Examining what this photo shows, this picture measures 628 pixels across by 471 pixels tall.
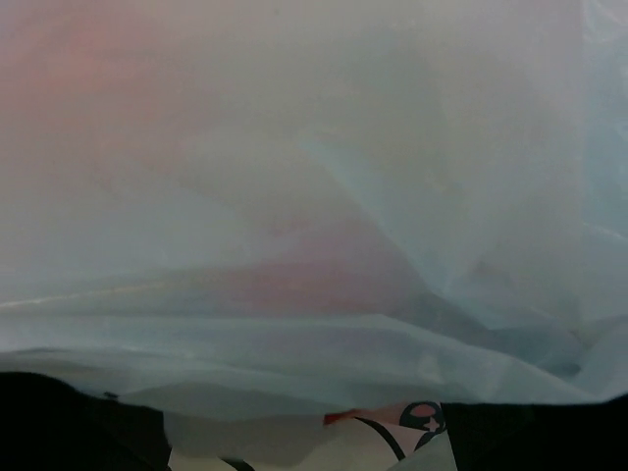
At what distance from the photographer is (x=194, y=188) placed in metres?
0.197

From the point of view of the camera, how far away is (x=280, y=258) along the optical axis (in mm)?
195

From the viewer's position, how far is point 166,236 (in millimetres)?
198

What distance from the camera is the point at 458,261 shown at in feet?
0.659

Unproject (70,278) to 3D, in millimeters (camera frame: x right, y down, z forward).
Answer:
(-119, 22, 189)

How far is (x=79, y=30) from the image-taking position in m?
0.185

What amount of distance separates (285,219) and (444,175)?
86 millimetres

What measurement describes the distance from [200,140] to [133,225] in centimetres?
5.6

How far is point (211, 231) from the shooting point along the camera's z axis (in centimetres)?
19.8

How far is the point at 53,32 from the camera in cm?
18.5

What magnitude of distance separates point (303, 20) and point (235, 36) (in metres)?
0.034

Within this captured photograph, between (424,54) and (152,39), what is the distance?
5.15 inches

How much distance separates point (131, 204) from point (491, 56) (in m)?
0.192

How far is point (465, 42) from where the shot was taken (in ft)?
0.598

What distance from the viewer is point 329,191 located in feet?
0.642

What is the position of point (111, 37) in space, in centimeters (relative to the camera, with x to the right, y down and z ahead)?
(-9.6, -9.5, 18.5)

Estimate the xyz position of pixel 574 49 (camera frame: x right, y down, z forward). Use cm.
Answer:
(12.6, -8.8, 18.2)

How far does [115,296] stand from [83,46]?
4.81 inches
